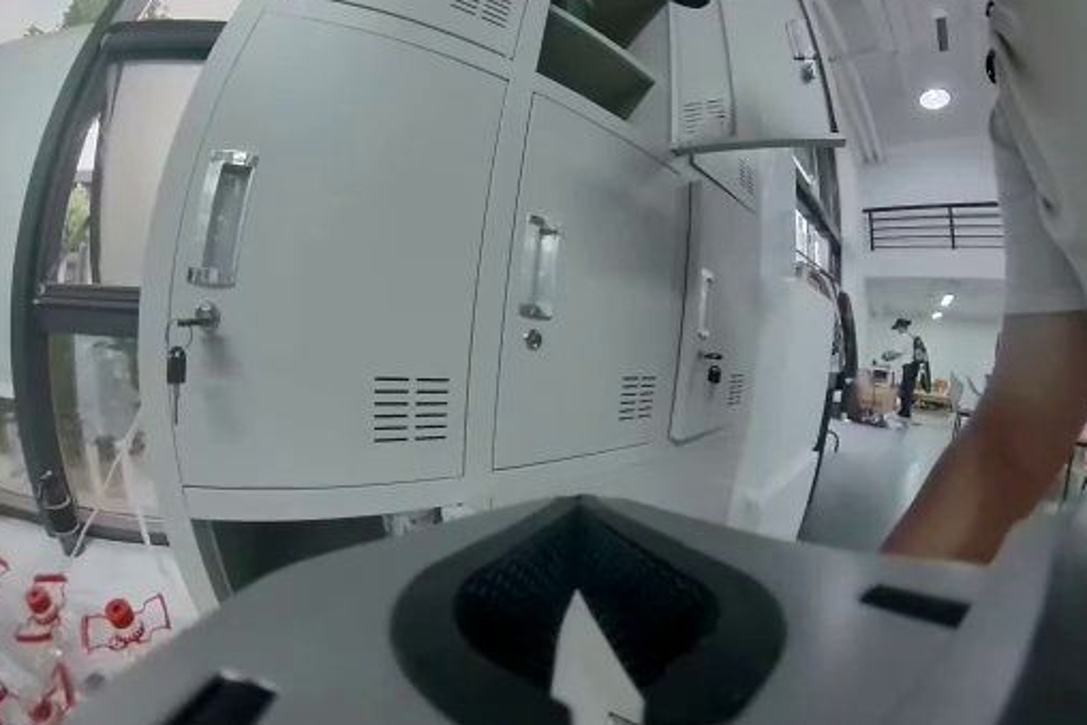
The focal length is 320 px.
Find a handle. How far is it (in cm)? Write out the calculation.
Position in the image: (540, 236)
Opposite edges: (535, 319), (544, 217)
Apparent size = sqrt((544 - 535)**2 + (319 - 217)**2) = 102 px
Physical size ~ 10.9 cm
Depth = focal length * physical size / apparent size = 320 * 10.9 / 102 = 34.2 cm
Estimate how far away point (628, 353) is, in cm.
41.6
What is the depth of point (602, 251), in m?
0.38
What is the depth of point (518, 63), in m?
0.29
